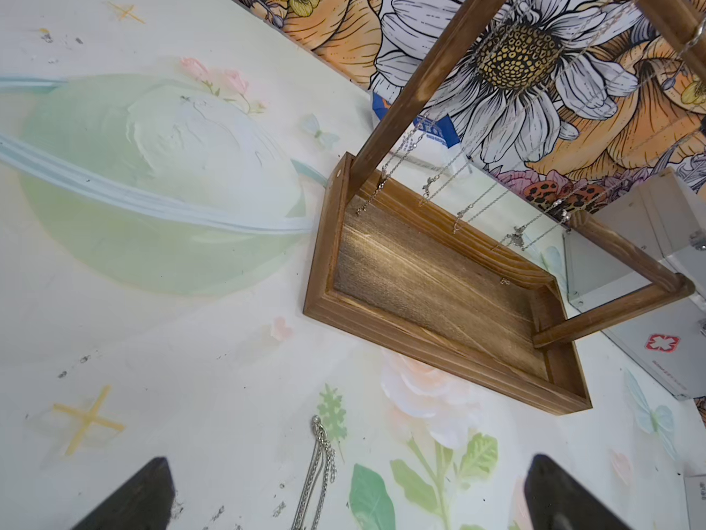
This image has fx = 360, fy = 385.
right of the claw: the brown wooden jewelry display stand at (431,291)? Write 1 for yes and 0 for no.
1

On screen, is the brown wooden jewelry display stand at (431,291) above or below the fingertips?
above

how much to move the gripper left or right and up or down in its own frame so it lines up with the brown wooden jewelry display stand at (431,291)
right 78 mm, down 90 mm

